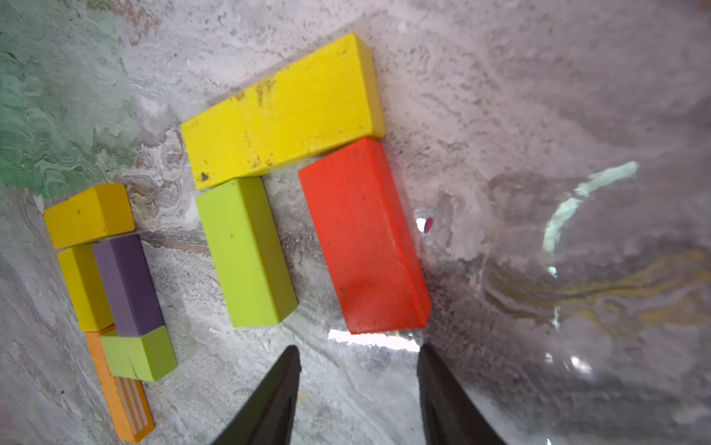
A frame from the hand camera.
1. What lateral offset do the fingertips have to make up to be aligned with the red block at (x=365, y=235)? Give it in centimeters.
0.3cm to the right
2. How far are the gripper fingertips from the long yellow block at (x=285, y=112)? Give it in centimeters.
9.0cm
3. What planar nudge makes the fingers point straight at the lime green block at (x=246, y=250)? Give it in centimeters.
4.8cm to the left, 2.8cm up
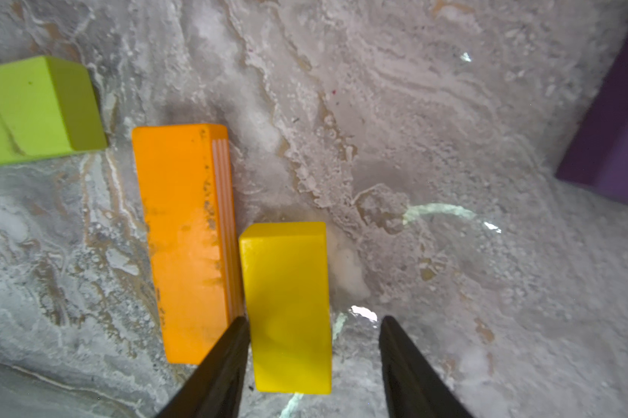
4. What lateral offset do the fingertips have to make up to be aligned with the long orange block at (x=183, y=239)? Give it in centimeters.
4.6cm to the left
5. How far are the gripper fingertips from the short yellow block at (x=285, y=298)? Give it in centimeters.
1.7cm
